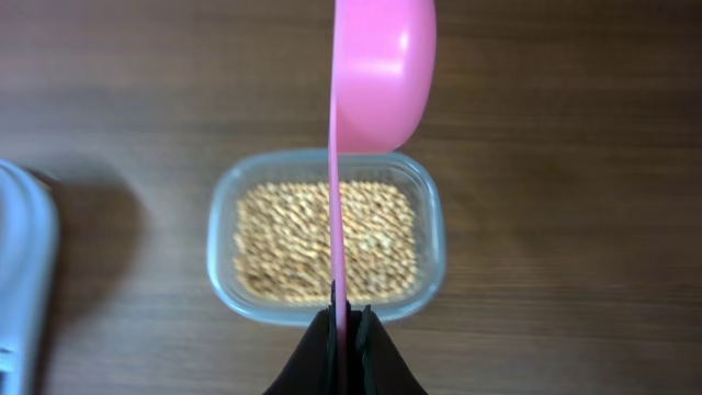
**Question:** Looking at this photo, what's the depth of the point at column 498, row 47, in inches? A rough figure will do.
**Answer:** Approximately 14 inches.

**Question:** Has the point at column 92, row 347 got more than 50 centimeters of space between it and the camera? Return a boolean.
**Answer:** False

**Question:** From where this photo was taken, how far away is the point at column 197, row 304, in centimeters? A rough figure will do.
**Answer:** Approximately 30 centimeters.

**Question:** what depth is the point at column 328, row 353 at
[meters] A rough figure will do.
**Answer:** Approximately 0.07 meters.

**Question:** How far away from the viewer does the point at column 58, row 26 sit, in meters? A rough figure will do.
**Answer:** Approximately 0.38 meters.

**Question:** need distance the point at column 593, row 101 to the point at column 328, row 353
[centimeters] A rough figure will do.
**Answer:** Approximately 39 centimeters.

